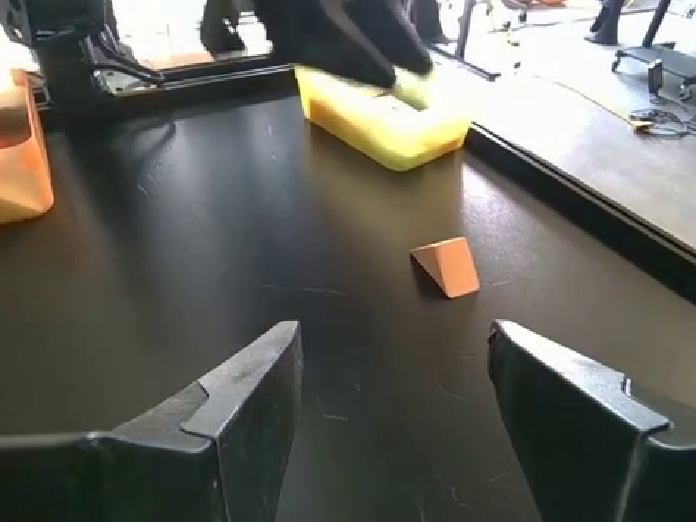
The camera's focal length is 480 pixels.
How far left or right should I steer the arm to line up with the tan wedge at (447,266)? In cm, please. Roughly is fine. Answer: Right: 6 centimeters
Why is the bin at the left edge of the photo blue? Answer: It's orange, not blue.
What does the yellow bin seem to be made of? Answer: It seems to be made of plastic.
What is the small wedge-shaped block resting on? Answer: A dark tabletop.
Quick check: fingertips to the tan wedge at (447,266), along the approach axis, how far? In cm, please. Roughly is fine. Answer: Approximately 23 centimeters
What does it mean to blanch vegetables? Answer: Boil briefly, then cool in ice water.
